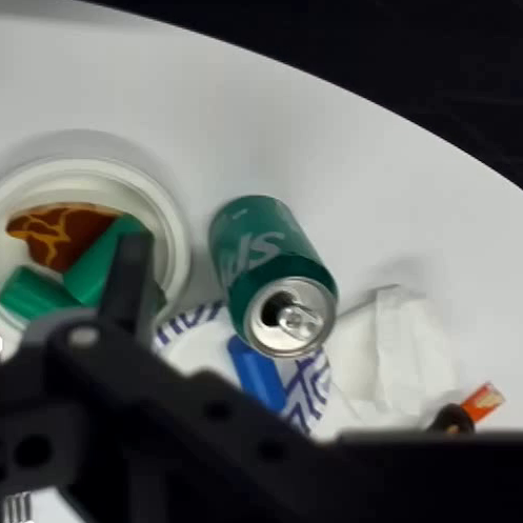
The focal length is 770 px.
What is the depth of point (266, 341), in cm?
45.2
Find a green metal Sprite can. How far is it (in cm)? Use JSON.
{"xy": [279, 286], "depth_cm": 43.8}
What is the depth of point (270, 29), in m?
1.37
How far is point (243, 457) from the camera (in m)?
0.08
